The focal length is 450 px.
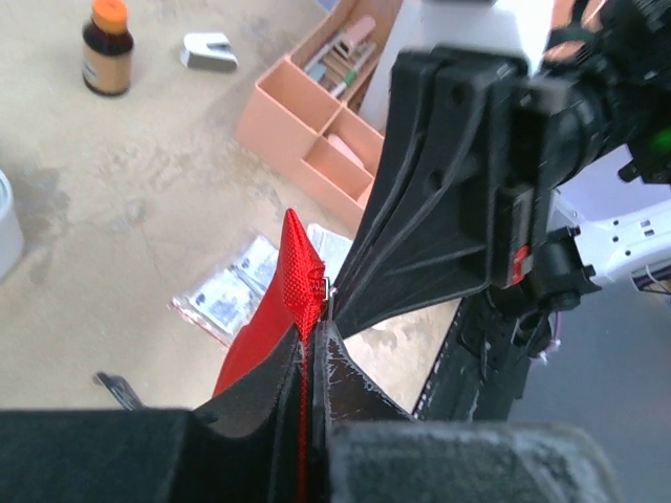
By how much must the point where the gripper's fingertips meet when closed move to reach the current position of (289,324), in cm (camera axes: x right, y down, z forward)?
(-0.7, -0.4, -1.0)

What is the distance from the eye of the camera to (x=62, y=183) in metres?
0.422

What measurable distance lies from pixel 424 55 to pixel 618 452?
0.642 metres

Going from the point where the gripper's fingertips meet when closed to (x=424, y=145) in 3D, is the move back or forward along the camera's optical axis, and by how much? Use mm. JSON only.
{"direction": "forward", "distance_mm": 39}

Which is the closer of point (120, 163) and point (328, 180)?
point (120, 163)

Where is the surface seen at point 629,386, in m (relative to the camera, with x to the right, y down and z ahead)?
(0.442, 0.202, 0.665)

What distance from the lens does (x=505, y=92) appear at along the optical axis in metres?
0.166

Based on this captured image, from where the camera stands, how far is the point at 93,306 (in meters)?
0.393

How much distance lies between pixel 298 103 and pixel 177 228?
7.87 inches

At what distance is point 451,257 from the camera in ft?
0.664

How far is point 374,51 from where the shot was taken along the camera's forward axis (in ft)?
2.285

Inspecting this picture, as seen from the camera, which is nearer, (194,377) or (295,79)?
(194,377)

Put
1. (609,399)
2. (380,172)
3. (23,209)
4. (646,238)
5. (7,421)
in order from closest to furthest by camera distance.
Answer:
1. (7,421)
2. (380,172)
3. (23,209)
4. (646,238)
5. (609,399)

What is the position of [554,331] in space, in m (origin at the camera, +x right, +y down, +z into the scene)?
(0.309, 0.113, 0.630)

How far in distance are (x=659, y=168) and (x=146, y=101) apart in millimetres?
479

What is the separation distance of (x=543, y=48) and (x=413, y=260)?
0.098 m

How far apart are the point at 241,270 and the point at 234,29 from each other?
34.9cm

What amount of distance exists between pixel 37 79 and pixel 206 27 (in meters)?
0.219

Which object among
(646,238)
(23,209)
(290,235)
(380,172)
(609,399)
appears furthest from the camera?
(609,399)

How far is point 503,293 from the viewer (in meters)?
0.572

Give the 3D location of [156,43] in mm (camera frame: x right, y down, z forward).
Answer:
(-213, -247, 536)

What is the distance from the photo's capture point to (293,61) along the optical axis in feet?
1.723

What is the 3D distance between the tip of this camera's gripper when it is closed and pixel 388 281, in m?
0.062

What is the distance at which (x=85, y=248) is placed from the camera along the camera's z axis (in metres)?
0.408

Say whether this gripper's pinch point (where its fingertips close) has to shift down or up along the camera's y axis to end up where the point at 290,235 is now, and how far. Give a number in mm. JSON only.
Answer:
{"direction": "up", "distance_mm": 32}

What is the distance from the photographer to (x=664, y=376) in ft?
2.340

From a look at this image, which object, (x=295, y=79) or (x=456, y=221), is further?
(x=295, y=79)
